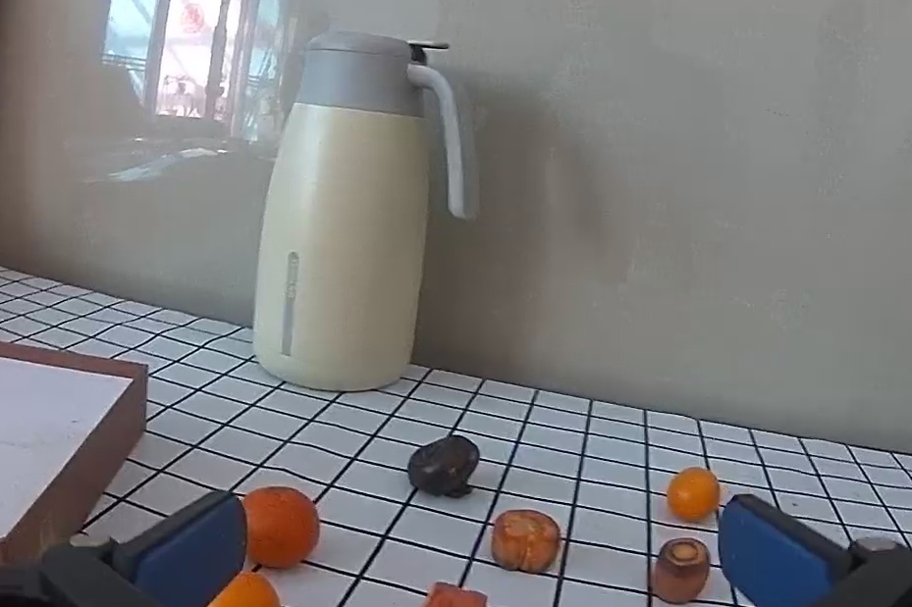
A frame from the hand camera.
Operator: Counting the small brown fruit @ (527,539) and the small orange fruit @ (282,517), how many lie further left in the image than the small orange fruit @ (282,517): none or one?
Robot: None
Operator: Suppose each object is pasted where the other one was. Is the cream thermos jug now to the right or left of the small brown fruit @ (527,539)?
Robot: Right
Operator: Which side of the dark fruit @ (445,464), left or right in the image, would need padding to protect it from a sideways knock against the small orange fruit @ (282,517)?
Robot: Left
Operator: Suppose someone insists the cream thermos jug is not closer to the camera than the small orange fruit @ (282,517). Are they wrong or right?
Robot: Right
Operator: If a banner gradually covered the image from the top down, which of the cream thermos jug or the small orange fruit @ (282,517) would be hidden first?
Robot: The cream thermos jug
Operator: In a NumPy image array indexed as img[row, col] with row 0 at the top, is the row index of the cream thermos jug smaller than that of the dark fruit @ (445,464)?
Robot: Yes
